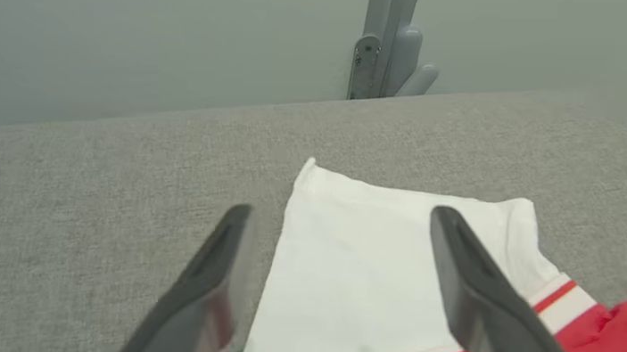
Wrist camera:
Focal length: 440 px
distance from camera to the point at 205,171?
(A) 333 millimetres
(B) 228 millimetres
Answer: B
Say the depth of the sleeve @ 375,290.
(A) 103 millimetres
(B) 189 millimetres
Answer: B
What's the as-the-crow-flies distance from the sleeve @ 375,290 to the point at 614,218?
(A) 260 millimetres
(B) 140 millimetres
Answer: B
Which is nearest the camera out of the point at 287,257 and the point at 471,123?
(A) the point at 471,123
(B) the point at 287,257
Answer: B
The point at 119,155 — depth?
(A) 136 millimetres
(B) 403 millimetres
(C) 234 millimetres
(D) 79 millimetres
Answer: C
